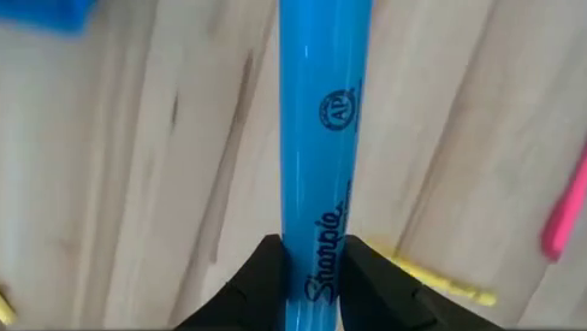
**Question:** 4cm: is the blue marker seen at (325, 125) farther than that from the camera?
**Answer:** Yep.

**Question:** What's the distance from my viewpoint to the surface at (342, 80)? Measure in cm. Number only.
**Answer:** 7.6

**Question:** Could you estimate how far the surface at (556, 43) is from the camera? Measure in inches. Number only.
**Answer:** 11.0

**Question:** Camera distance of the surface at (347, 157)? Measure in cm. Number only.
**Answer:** 8.4

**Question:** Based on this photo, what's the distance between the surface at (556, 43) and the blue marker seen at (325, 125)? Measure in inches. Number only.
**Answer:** 10.9

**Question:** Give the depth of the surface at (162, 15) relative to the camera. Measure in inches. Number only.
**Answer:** 9.5

